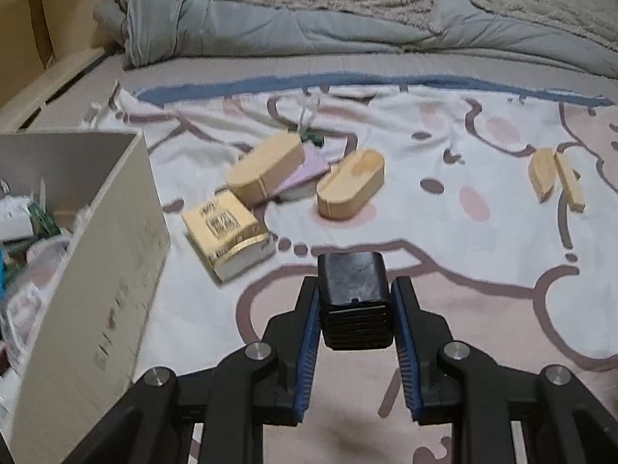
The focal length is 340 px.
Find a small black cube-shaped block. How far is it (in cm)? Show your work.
Position in the image: (355, 292)
Edges: (320, 303), (390, 299)
Size in pixels = sqrt((390 - 320)^2 + (303 - 299)^2) = 70 px
Physical size: about 2.3 cm
Depth = focal length * physical size / size in pixels = 340 * 2.3 / 70 = 11.2 cm
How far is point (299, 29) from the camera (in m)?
0.63
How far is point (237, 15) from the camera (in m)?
0.60
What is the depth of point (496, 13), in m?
0.69
